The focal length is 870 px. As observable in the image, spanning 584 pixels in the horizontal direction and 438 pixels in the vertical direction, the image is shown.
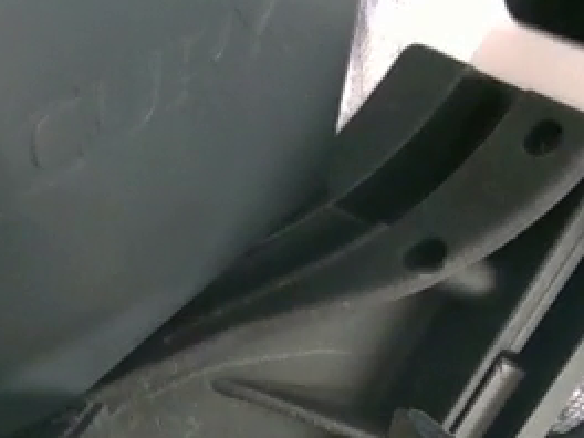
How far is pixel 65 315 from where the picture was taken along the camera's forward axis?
0.404 ft

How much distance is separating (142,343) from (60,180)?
5.2 centimetres

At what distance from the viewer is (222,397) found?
0.16 m

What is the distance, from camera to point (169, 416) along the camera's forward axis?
153mm

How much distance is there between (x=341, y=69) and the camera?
0.17 m

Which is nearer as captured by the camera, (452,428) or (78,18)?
(78,18)

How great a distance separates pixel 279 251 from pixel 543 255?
52 millimetres

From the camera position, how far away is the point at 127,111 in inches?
4.55

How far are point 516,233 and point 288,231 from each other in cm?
4.5

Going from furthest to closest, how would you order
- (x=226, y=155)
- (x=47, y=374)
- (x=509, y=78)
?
(x=509, y=78)
(x=226, y=155)
(x=47, y=374)

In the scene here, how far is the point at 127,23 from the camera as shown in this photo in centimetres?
10.8

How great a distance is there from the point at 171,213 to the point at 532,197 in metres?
0.07

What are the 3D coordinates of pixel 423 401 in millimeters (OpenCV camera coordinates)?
(27, 37, 176)

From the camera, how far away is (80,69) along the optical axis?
4.08 inches

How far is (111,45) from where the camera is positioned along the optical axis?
107 mm

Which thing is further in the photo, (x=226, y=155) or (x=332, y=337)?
(x=332, y=337)

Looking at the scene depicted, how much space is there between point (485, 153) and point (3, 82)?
110 millimetres

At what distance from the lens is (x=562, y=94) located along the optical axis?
0.20 m

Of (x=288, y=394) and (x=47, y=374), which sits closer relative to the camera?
(x=47, y=374)

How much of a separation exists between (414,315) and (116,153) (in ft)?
0.28

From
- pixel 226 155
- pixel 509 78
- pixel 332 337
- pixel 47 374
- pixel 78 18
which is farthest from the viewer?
pixel 509 78

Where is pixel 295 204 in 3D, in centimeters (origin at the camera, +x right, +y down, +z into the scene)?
(0.1, -0.3, 18.5)

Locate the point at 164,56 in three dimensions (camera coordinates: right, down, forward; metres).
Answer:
(-0.017, -0.021, 0.118)
